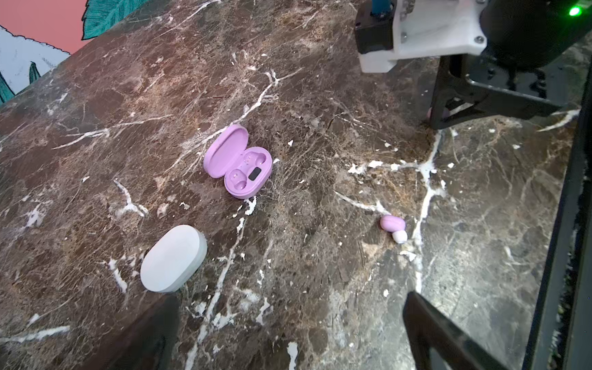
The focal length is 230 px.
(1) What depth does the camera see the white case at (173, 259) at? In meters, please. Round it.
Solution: 0.21 meters
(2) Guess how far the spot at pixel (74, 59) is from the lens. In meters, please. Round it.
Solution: 0.39 meters
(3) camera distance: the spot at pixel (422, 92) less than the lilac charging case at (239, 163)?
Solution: nope
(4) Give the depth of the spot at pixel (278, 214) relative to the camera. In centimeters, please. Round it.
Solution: 24 centimeters
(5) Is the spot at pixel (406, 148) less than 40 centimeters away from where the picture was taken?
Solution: yep
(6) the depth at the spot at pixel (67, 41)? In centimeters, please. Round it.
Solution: 41 centimeters
